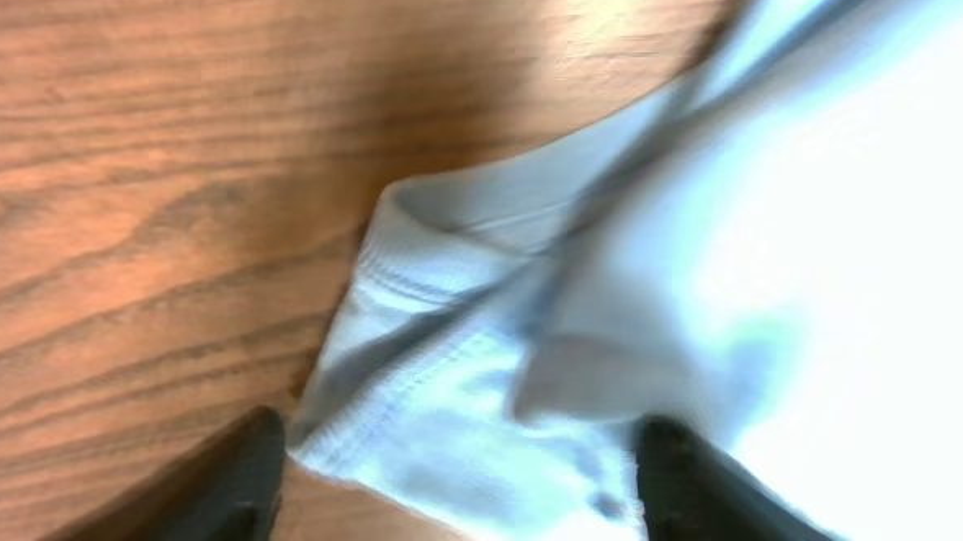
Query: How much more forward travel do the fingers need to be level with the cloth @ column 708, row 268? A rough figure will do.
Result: 4 cm.
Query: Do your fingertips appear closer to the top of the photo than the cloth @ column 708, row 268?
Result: No.
